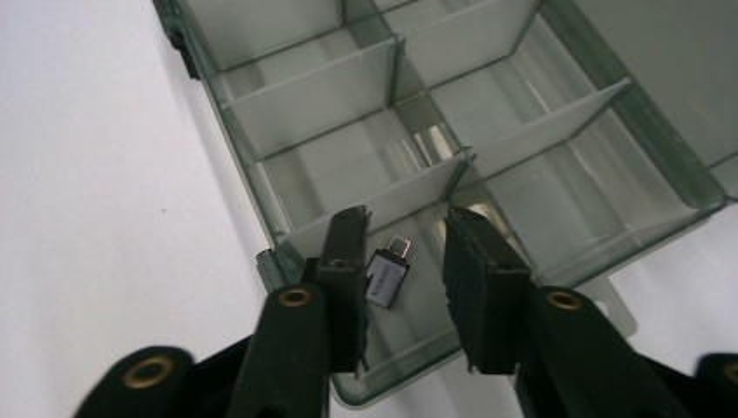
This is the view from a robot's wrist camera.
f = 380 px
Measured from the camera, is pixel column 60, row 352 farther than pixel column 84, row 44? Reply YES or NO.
NO.
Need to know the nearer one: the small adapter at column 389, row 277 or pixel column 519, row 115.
The small adapter at column 389, row 277.
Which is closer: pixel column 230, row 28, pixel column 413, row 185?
Pixel column 413, row 185.
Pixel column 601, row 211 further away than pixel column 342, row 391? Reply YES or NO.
YES.
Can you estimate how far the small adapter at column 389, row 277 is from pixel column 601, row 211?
4 inches.
